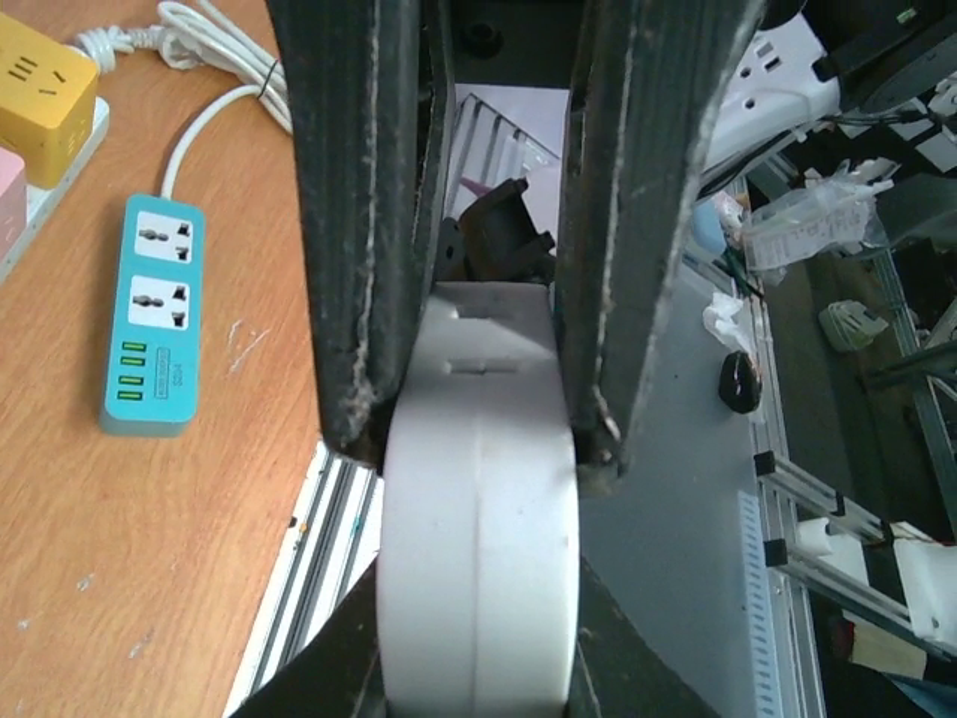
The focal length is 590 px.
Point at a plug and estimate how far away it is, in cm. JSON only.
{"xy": [48, 81], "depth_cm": 31.9}
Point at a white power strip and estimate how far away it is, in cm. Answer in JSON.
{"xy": [41, 201], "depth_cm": 34.9}
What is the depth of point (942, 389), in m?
2.490
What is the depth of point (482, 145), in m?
0.680
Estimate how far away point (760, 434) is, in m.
0.775
